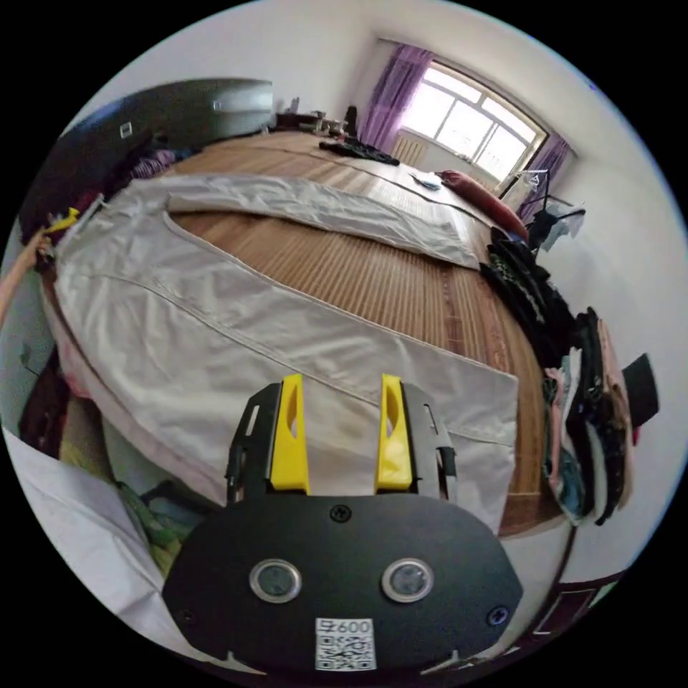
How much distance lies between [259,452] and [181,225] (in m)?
0.49

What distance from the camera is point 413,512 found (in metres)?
0.04

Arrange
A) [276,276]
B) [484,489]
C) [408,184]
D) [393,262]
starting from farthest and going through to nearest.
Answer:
1. [408,184]
2. [393,262]
3. [276,276]
4. [484,489]

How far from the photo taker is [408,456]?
66 millimetres

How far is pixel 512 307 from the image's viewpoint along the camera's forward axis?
38.4 centimetres

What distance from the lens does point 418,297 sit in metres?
0.34

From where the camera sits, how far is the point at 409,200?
0.61 metres

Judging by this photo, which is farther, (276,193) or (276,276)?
(276,193)

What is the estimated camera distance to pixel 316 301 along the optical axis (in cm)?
27.6

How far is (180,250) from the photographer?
256mm

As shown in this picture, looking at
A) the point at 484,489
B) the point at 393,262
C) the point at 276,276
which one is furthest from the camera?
the point at 393,262

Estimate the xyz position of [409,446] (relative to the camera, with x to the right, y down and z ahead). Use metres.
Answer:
(0.026, 0.036, 0.069)

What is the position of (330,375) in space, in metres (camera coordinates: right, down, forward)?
(-0.013, 0.028, 0.231)

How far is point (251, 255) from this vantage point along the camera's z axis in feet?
0.96

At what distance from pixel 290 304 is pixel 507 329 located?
0.43 meters

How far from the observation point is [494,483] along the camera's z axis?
18.3 cm

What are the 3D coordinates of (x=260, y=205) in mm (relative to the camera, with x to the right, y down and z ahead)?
(-184, -329, 361)

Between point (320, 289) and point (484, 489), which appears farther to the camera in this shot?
point (320, 289)

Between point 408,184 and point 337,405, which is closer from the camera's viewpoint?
point 337,405

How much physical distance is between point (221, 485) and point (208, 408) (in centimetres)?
8.1

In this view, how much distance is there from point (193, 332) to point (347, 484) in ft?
0.82

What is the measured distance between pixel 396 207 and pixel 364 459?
68.4 centimetres

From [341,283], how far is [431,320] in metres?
0.16
